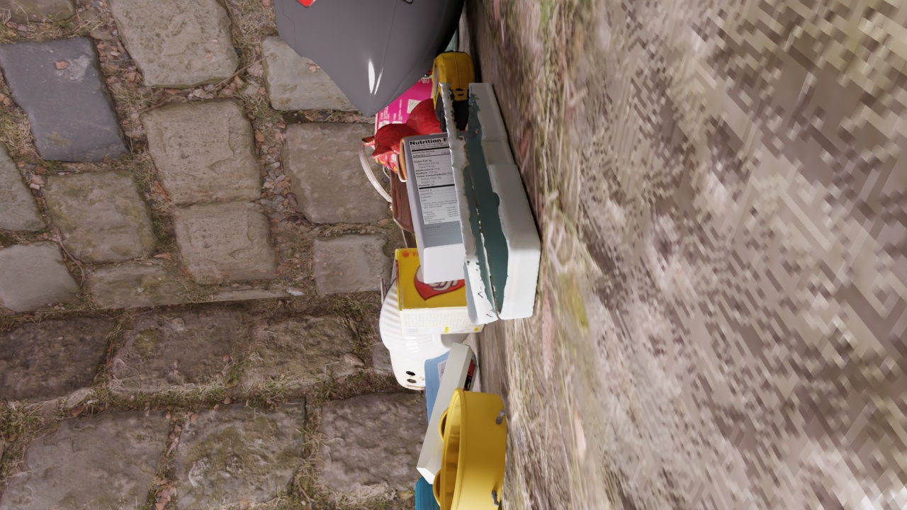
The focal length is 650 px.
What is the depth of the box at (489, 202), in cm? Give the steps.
Edge pixels: (477, 83), (509, 319)
Real size: about 16.6 cm
Size in the image = sqrt((509 - 477)^2 + (319 - 83)^2) = 238 px
Depth = focal length * real size / size in the image = 650 * 16.6 / 238 = 45.3 cm
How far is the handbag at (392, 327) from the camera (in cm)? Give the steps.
Edge pixels: (391, 271), (424, 388)
Real size: about 18.2 cm
Size in the image = sqrt((424 - 391)^2 + (388 - 271)^2) = 122 px
Depth = focal length * real size / size in the image = 650 * 18.2 / 122 = 97.0 cm
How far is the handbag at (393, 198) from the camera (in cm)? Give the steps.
Edge pixels: (359, 146), (416, 246)
Real size: about 18.3 cm
Size in the image = sqrt((416 - 359)^2 + (246 - 146)^2) = 115 px
Depth = focal length * real size / size in the image = 650 * 18.3 / 115 = 103.4 cm
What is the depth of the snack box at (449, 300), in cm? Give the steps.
Edge pixels: (400, 325), (483, 326)
Real size: about 7.8 cm
Size in the image = sqrt((483 - 400)^2 + (326 - 325)^2) = 83 px
Depth = focal length * real size / size in the image = 650 * 7.8 / 83 = 61.1 cm
